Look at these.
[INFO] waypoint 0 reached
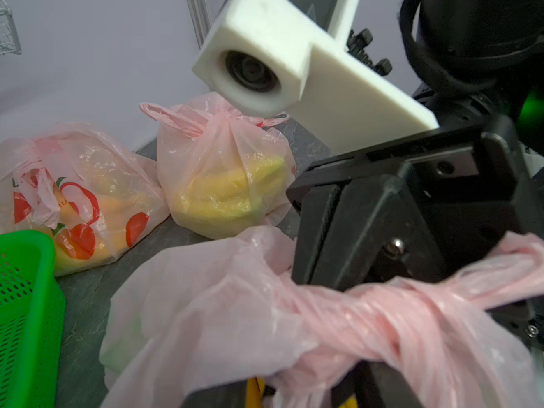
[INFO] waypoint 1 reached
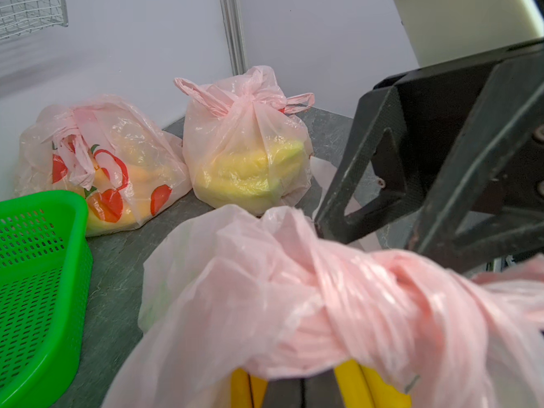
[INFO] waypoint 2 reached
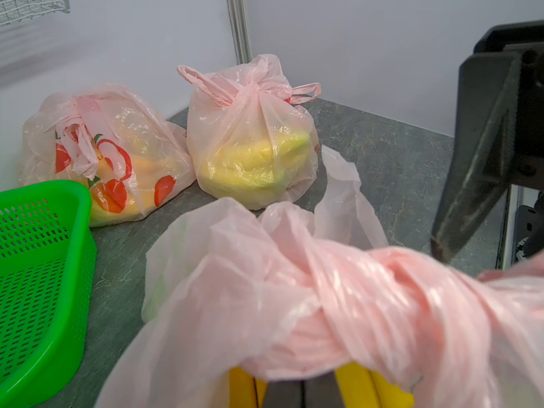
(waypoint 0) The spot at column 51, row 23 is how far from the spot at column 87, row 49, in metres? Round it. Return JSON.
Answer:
{"result_m": 0.06}
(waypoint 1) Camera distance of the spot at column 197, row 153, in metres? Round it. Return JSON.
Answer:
{"result_m": 0.44}
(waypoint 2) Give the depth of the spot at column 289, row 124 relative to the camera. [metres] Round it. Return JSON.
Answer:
{"result_m": 0.42}
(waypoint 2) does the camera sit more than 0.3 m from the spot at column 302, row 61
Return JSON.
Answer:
{"result": true}
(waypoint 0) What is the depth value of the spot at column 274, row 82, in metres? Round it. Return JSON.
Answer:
{"result_m": 0.08}
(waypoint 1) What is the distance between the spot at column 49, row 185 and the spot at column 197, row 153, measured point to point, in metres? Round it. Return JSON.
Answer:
{"result_m": 0.21}
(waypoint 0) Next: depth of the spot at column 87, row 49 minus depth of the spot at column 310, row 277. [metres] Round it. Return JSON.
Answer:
{"result_m": 0.47}
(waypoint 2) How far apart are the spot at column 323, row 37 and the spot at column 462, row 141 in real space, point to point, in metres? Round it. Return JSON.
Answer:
{"result_m": 0.66}
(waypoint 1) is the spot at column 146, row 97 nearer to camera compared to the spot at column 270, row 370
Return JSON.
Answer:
{"result": false}
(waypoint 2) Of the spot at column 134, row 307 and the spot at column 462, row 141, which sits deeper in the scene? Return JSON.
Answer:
{"result": "spot at column 134, row 307"}
